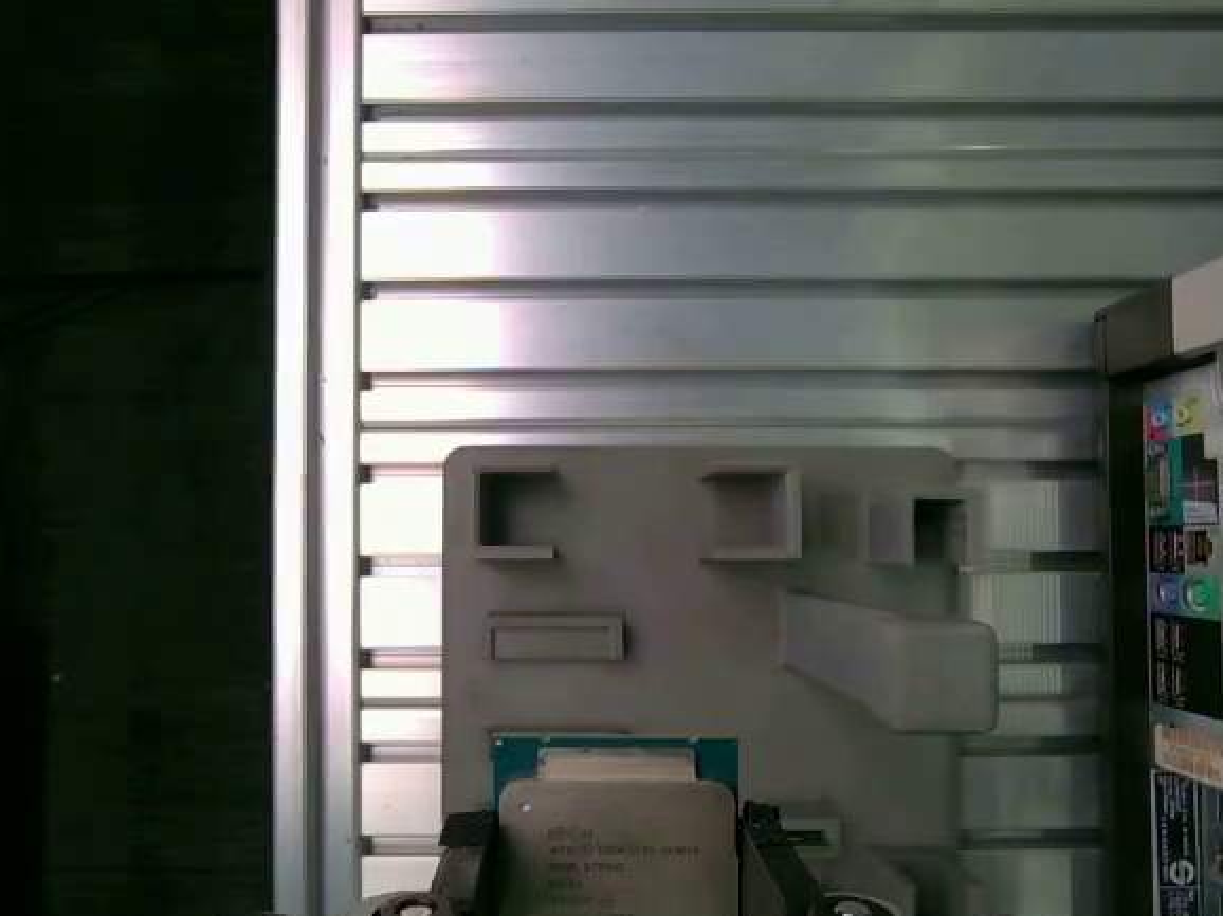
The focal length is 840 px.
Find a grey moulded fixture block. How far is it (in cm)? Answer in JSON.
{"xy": [927, 675], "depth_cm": 21.4}
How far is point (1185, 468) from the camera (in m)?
0.32
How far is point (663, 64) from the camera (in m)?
0.37
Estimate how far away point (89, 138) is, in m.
1.20
